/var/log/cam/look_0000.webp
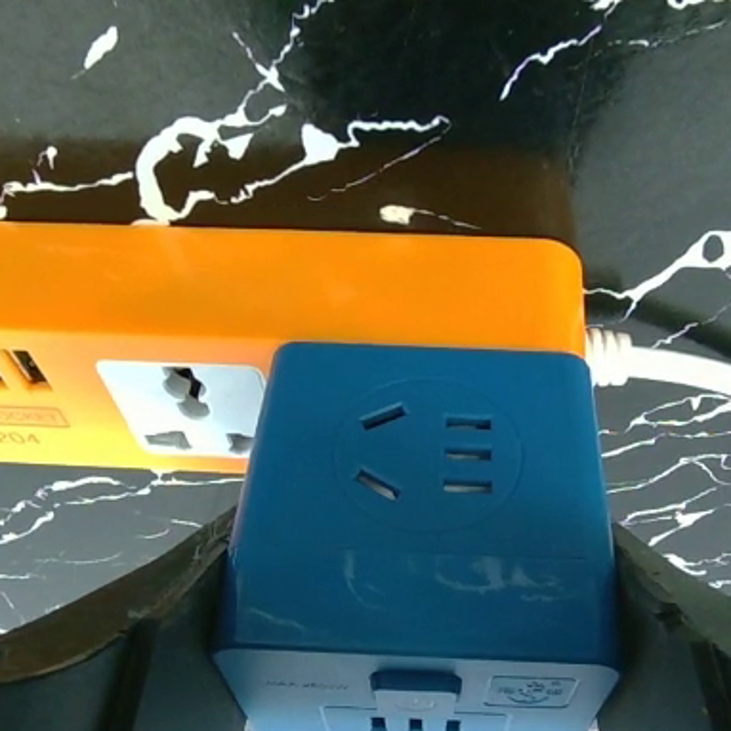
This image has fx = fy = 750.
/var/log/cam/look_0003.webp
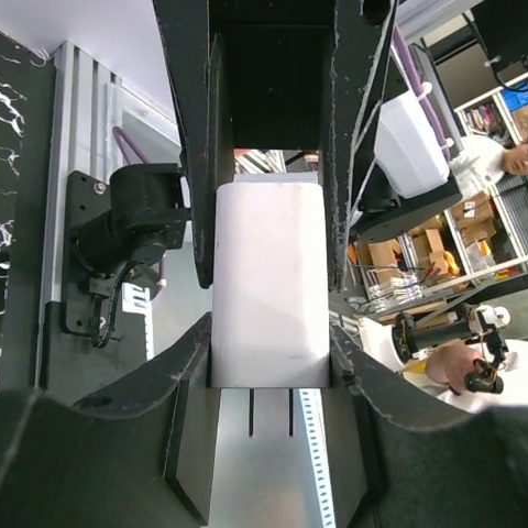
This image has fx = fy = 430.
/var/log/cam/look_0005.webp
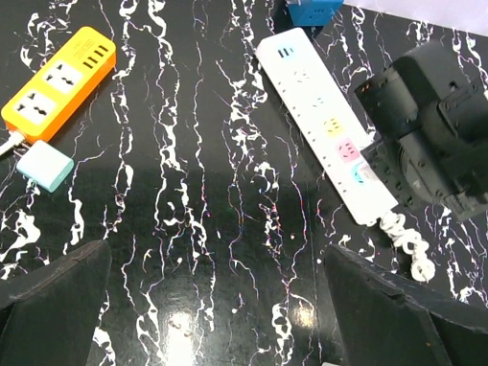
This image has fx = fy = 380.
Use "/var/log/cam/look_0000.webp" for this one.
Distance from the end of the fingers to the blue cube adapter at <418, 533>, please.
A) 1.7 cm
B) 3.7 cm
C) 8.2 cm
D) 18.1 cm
B

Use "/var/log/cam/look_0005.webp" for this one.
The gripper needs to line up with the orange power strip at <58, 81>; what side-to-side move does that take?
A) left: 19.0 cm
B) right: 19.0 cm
A

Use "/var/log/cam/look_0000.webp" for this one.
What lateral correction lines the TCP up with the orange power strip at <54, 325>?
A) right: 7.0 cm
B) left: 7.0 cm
B

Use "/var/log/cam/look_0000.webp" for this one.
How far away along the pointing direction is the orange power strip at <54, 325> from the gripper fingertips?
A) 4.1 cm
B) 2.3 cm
B

